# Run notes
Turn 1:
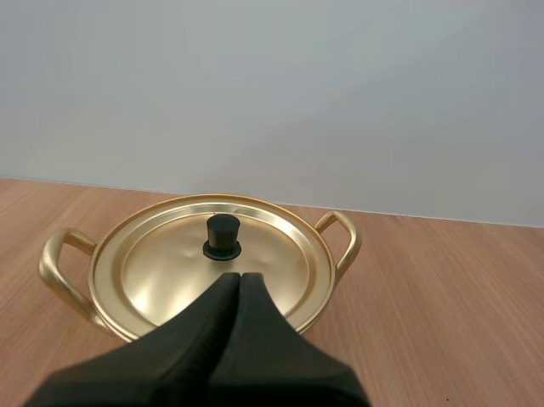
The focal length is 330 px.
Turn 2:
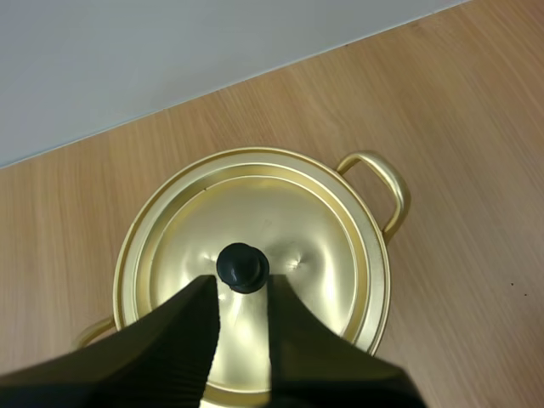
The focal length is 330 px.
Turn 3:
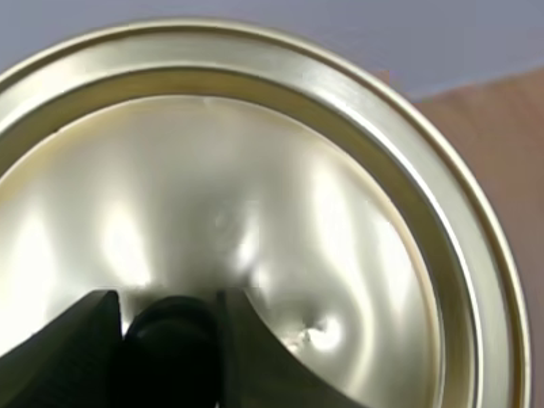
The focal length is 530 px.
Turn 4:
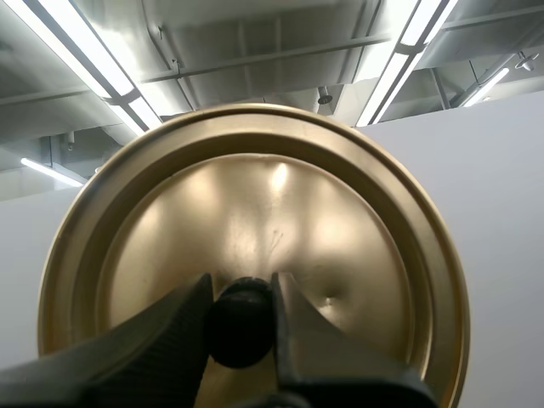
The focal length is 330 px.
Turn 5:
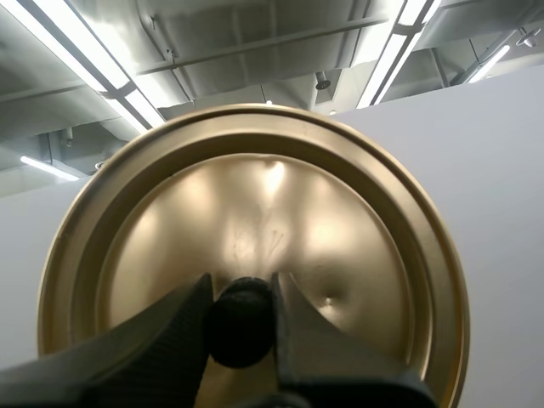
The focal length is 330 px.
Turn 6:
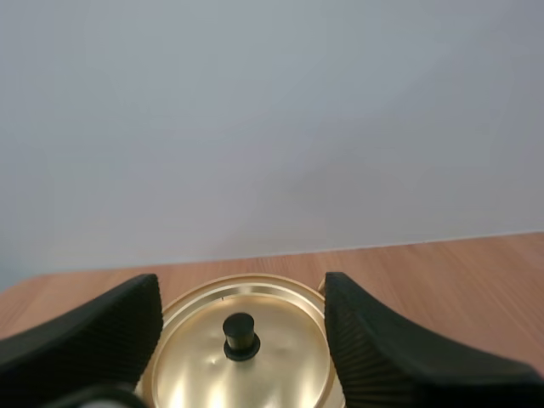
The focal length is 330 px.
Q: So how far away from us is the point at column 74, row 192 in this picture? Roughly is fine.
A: Depth: 40cm.
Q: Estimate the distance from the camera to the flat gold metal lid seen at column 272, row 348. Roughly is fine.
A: Depth: 24cm.
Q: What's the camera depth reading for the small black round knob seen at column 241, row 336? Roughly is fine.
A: That's 22cm.
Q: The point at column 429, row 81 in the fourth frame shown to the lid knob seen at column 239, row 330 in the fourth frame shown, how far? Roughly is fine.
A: I get 442cm.
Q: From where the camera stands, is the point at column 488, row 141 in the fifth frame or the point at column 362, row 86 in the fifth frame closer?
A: Pretty sure it's the point at column 488, row 141 in the fifth frame.
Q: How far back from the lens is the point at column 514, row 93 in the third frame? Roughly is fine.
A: The point at column 514, row 93 in the third frame sits about 37cm away.
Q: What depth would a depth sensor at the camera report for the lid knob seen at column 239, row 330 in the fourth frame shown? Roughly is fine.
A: Estimated at 11cm.
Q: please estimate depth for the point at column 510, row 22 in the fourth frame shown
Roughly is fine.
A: Close to 248cm.
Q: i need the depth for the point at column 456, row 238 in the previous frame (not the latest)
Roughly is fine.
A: The depth is 48cm.
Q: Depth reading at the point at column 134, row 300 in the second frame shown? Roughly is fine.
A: I'd say 21cm.
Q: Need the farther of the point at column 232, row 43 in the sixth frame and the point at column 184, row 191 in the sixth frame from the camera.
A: Farther: the point at column 184, row 191 in the sixth frame
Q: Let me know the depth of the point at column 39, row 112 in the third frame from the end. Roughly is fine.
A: Roughly 247cm from the viewpoint.
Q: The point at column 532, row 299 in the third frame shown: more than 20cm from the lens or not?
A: yes
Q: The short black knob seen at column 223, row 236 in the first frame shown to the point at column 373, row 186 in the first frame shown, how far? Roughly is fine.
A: Straight line: 28cm.
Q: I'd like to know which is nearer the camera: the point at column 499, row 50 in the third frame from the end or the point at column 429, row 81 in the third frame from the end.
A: Looks like the point at column 499, row 50 in the third frame from the end.
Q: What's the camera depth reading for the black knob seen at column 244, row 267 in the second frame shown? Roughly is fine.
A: Its depth is about 18cm.
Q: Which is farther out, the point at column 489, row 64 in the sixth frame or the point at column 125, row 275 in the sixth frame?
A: I'd go with the point at column 125, row 275 in the sixth frame.
